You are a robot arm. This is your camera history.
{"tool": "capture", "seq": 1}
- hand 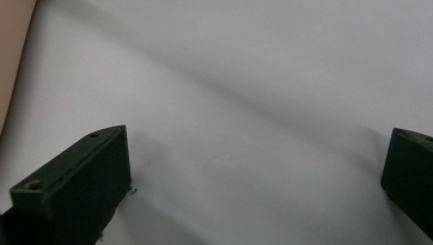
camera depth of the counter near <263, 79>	12cm
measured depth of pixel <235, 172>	10cm
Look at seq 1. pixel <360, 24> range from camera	13cm
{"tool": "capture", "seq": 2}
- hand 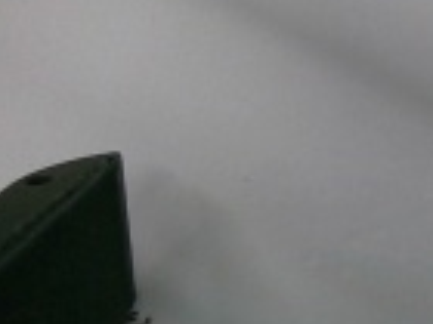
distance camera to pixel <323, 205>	11cm
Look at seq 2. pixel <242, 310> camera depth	10cm
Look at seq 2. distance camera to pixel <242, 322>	10cm
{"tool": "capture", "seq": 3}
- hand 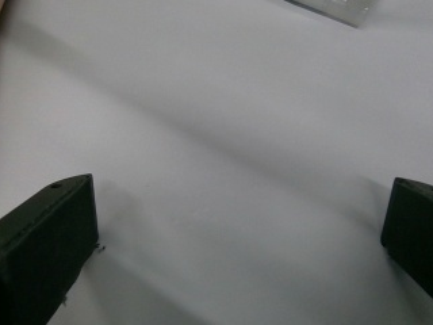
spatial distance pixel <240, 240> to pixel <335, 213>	4cm
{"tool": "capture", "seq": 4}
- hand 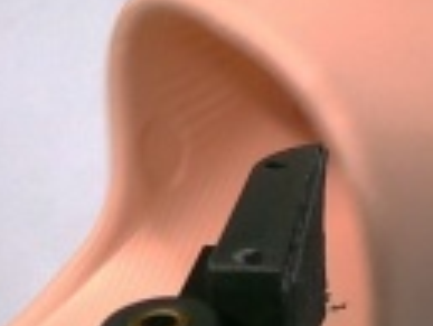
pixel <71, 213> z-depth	24cm
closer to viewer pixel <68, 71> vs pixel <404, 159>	pixel <404, 159>
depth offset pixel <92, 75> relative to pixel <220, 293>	21cm
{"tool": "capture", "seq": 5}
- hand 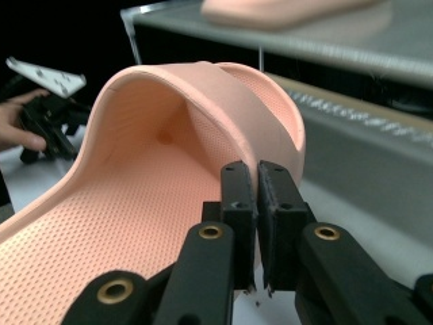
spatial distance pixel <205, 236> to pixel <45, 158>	50cm
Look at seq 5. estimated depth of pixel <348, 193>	34cm
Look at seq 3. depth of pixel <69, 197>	7cm
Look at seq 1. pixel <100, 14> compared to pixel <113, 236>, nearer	pixel <113, 236>
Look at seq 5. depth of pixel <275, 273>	8cm
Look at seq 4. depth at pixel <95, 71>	28cm
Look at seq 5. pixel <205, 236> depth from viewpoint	7cm
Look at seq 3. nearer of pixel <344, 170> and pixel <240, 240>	pixel <240, 240>
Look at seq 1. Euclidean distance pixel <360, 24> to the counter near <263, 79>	6cm
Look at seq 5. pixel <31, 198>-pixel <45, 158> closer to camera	pixel <31, 198>
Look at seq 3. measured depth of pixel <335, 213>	10cm
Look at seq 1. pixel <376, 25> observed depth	13cm
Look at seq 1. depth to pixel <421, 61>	12cm
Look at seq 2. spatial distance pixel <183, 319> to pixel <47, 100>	5cm
